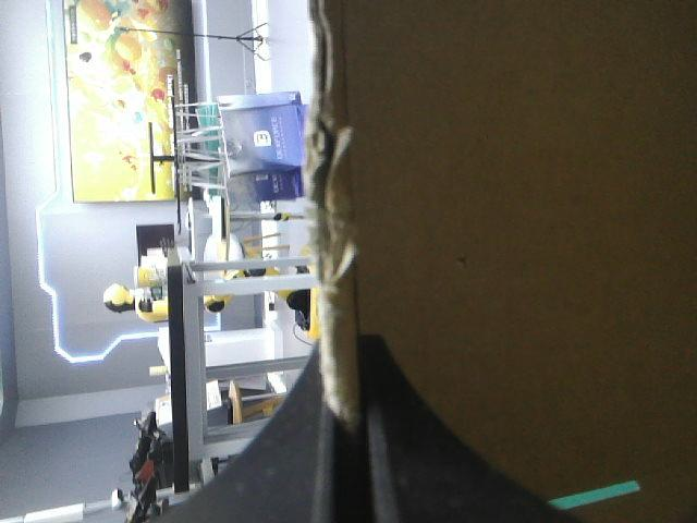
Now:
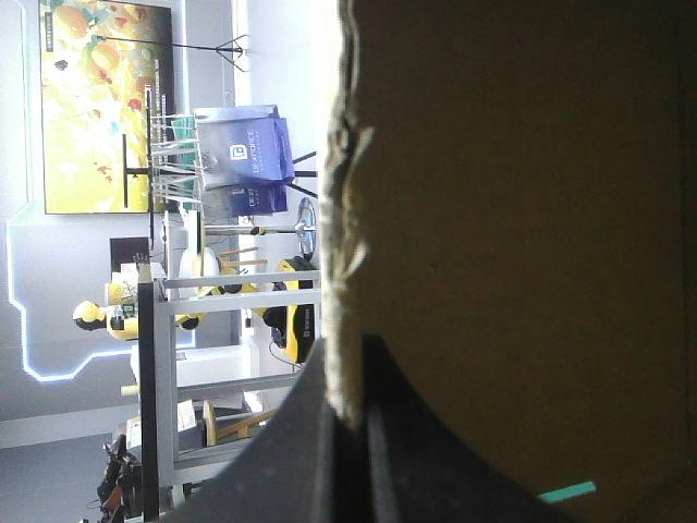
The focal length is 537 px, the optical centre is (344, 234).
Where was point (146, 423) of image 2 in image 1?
[176, 401]
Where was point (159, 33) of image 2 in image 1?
[180, 23]
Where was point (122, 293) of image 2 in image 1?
[151, 276]
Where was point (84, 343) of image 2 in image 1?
[113, 325]
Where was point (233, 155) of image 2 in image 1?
[257, 141]
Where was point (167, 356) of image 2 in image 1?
[196, 337]
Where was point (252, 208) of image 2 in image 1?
[276, 194]
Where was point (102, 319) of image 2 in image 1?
[131, 302]
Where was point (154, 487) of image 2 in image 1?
[183, 462]
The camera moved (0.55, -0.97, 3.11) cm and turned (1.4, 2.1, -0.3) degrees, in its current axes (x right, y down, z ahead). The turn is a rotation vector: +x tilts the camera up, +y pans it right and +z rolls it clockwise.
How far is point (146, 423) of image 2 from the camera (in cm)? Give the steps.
Same point in image 1: (176, 401)
Lens distortion: small
Corrected for the turn = (176, 401) rotated by (-1.4, -2.1, 0.3) degrees = (152, 417)
Parallax in x = 152 - 146 = 6 px, too small to triangulate
Estimated depth: about 163.8 cm
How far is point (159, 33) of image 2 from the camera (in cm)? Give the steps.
Same point in image 1: (180, 23)
Lens distortion: small
Corrected for the turn = (180, 23) rotated by (-1.4, -2.1, 0.3) degrees = (161, 35)
Parallax in x = 161 - 159 = 2 px, too small to triangulate
Estimated depth: about 416.2 cm
